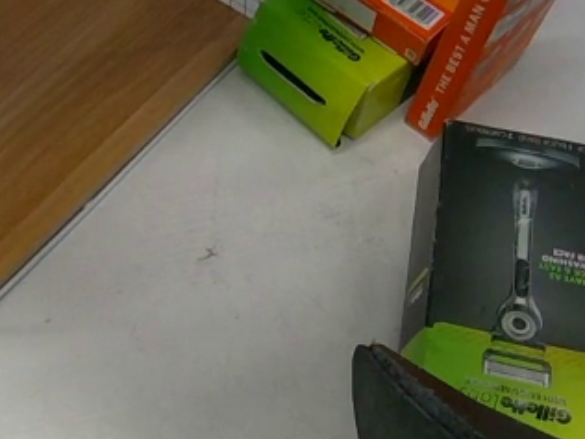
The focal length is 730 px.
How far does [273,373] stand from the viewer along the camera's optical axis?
16.50 inches

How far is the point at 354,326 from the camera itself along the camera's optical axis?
0.440 meters

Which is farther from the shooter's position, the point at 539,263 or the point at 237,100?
the point at 237,100

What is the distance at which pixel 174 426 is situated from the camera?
15.58 inches

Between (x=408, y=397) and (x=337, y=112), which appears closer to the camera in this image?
(x=408, y=397)

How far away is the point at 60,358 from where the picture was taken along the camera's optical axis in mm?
406

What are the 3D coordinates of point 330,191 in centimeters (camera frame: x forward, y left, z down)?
(48.4, -2.3, -1.7)

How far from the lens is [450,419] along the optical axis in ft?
0.338

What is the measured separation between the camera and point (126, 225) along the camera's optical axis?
454 mm

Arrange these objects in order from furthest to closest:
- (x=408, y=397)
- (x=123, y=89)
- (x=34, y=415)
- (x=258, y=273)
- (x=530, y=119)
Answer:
(x=530, y=119)
(x=123, y=89)
(x=258, y=273)
(x=34, y=415)
(x=408, y=397)

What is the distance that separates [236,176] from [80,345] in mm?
150

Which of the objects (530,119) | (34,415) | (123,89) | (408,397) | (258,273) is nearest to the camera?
(408,397)

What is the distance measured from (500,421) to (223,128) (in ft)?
1.351

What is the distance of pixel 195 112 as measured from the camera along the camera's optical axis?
502mm

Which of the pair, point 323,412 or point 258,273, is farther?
point 258,273

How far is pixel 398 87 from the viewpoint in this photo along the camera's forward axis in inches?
19.49

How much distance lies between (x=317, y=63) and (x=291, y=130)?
0.051 m

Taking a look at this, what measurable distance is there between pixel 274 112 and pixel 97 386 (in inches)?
8.78

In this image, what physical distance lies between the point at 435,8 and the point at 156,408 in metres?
0.291

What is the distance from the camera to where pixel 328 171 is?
49.2cm

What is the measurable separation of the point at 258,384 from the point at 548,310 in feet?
0.524

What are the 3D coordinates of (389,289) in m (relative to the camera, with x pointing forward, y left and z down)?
(0.455, -0.058, 0.043)

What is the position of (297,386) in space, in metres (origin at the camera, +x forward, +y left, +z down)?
(0.417, -0.002, 0.096)
